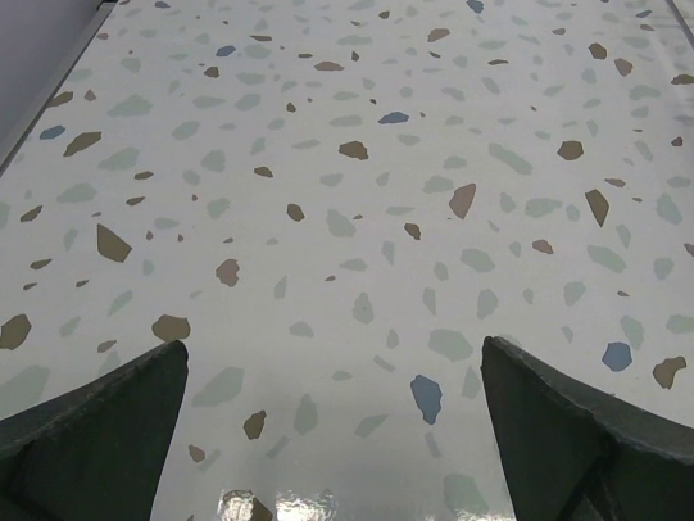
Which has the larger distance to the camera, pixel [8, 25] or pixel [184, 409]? Pixel [8, 25] is farther.
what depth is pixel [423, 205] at Depth: 0.277 m.
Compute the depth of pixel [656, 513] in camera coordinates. Depth: 0.064 m.
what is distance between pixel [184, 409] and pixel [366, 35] Around 0.297 m, point to point.
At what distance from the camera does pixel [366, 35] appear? Approximately 0.378 m.
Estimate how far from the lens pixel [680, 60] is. 0.345 m from the camera.
